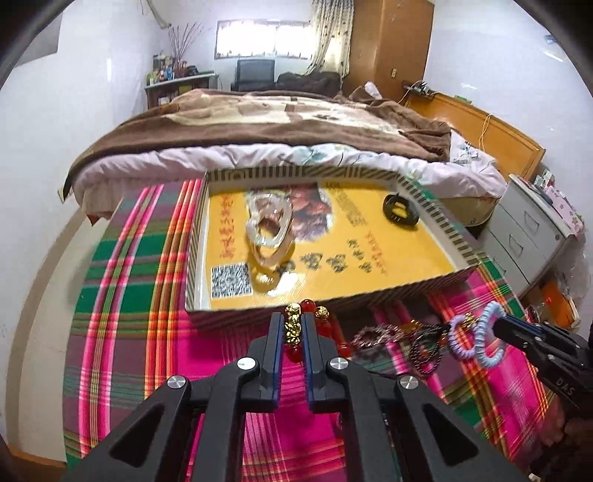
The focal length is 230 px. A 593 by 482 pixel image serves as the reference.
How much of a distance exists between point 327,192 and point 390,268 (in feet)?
0.52

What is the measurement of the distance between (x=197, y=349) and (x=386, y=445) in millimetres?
164

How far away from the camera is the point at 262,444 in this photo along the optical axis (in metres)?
0.12

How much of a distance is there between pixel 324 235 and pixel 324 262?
0.04m

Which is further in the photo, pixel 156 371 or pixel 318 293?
pixel 318 293

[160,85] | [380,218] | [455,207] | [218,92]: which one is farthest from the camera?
[160,85]

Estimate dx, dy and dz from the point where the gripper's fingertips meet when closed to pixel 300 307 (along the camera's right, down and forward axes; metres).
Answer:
(0.004, -0.006, 0.004)

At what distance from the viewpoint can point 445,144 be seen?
36.16 inches

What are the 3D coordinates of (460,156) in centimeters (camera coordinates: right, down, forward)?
(88.6, -55.3, 88.3)

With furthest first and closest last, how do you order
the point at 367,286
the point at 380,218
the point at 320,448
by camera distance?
the point at 380,218, the point at 367,286, the point at 320,448

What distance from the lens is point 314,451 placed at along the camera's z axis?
119mm

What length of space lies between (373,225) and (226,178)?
0.22m

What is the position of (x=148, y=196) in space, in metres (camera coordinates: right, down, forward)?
(-0.236, -0.102, 0.305)

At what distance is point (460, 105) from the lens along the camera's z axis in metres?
1.07

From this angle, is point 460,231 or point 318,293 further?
point 460,231

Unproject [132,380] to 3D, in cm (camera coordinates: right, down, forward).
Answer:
(-13.3, 9.9, 13.2)

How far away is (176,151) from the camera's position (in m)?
0.53

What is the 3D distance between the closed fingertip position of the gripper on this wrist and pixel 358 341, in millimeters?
79

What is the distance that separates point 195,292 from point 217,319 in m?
0.04

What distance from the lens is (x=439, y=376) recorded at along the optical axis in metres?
0.16

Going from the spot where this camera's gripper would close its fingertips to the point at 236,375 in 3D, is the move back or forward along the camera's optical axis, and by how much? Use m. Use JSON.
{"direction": "back", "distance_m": 0.063}

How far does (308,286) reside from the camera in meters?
0.21

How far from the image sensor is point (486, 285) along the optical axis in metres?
0.24

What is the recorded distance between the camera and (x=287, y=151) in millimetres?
586

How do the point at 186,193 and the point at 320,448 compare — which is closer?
the point at 320,448

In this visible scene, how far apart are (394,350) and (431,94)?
219.6cm

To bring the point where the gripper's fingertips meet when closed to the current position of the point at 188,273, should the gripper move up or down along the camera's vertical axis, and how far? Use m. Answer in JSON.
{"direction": "up", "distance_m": 0.023}
